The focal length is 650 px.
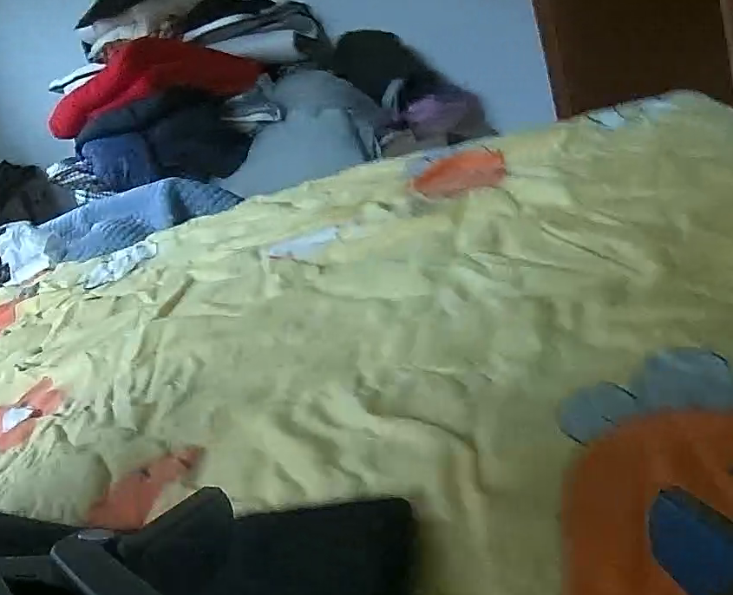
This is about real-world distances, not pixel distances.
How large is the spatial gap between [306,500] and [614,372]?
5.40 inches

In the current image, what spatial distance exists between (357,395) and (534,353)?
8.6 centimetres

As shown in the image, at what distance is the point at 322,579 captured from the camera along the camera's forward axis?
0.20 meters

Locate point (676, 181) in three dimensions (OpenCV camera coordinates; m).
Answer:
(0.205, -0.081, 0.394)

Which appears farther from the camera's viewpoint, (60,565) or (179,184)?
(179,184)

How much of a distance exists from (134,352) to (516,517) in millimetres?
333

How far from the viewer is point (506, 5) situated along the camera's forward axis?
211.8cm

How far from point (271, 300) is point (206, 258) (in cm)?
17.8

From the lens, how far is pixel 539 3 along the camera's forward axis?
2.05m

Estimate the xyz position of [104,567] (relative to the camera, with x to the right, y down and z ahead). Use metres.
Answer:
(-0.037, 0.036, 0.079)

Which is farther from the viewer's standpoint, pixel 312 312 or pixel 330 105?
pixel 330 105

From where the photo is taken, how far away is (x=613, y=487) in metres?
0.20

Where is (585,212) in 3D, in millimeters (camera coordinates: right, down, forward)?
(140, -57, 398)

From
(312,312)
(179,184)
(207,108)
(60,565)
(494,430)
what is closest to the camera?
(60,565)

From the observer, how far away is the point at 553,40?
209.9cm

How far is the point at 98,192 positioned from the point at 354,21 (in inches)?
43.06

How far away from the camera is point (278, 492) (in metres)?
0.26

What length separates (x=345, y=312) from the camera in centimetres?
39.0

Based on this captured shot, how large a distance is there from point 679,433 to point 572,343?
0.08 metres

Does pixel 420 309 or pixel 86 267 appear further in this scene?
pixel 86 267

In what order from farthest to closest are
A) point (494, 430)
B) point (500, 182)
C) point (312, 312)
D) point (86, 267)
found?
point (86, 267) → point (500, 182) → point (312, 312) → point (494, 430)

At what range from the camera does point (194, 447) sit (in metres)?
0.32

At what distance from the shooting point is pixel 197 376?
15.15 inches
